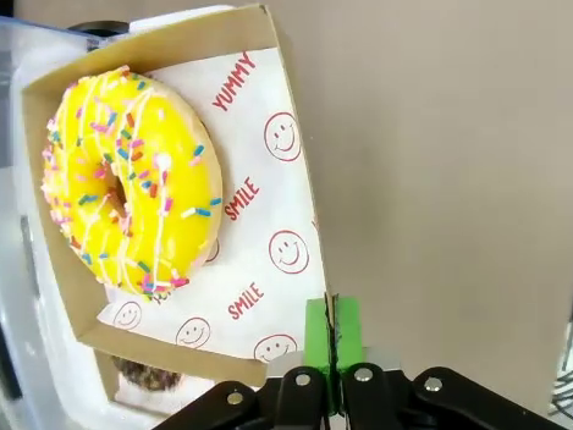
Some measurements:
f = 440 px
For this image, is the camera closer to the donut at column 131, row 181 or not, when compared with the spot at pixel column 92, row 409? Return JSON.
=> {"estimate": true}
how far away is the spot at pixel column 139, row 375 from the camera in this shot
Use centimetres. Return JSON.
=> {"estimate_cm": 40.9}
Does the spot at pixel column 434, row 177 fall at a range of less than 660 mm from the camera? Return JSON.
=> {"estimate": true}
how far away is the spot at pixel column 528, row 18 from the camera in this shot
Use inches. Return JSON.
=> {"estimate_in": 11.1}
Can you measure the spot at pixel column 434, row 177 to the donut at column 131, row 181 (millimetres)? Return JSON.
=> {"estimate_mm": 245}
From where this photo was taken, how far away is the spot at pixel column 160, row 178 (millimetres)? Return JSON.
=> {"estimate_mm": 149}
